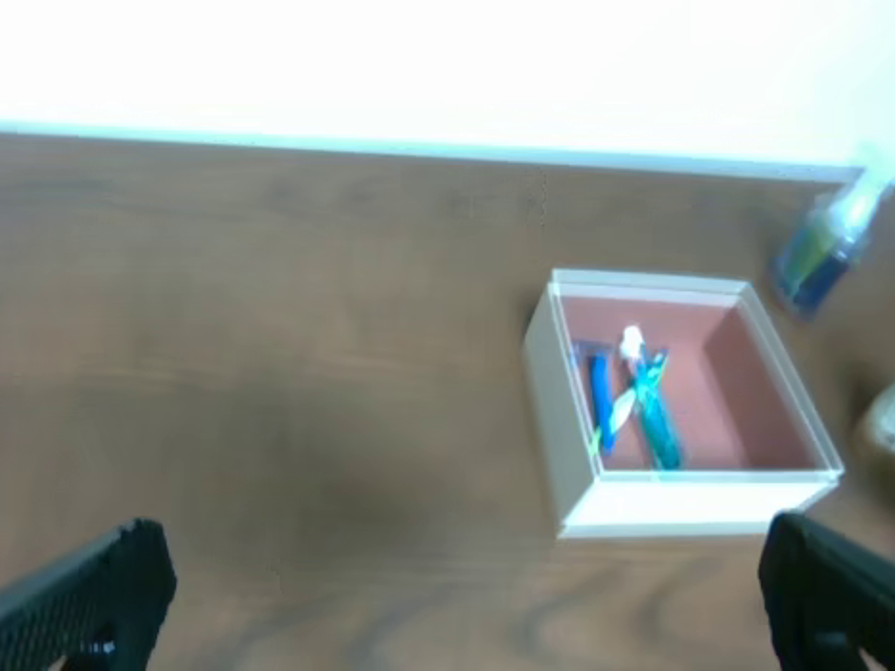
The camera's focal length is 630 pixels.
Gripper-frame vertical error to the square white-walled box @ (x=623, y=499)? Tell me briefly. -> The gripper should go 228 millimetres down.
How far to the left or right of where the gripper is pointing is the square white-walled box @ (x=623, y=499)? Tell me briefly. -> I'd say 121 millimetres right.
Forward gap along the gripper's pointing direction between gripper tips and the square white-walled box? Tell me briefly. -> 268 millimetres in the pointing direction.
